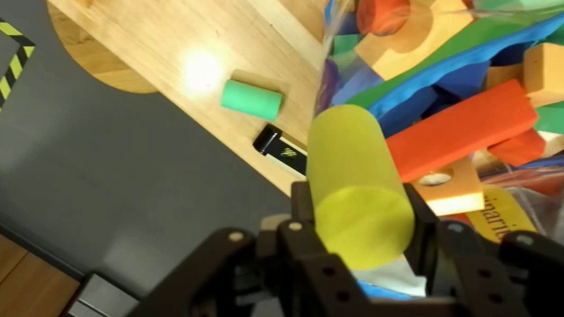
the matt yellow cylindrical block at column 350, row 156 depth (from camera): 15.3 centimetres
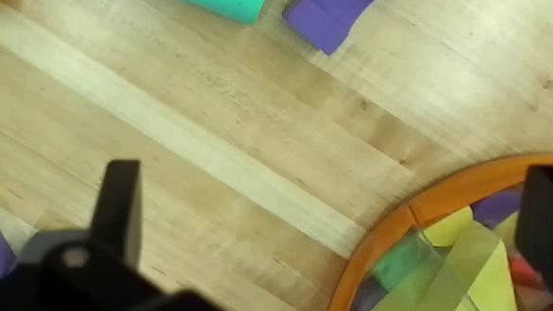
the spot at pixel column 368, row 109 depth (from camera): 49.0 centimetres
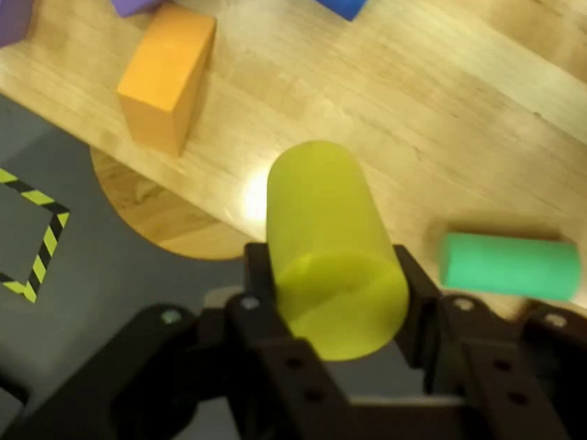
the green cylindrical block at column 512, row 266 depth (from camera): 33.4 centimetres
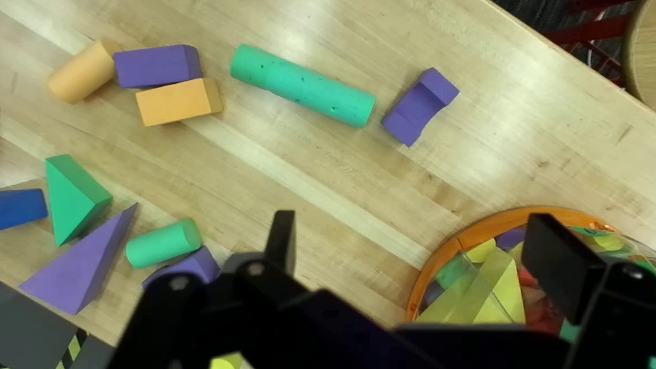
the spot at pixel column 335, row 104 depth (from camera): 44.1 centimetres
